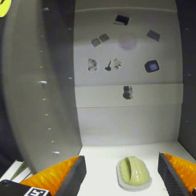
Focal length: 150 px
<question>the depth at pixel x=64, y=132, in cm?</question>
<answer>36.1 cm</answer>
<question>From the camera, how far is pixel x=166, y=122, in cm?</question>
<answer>44.9 cm</answer>
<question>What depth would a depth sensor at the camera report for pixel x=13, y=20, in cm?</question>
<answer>16.3 cm</answer>
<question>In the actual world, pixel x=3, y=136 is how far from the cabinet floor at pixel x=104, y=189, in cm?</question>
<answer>65.1 cm</answer>
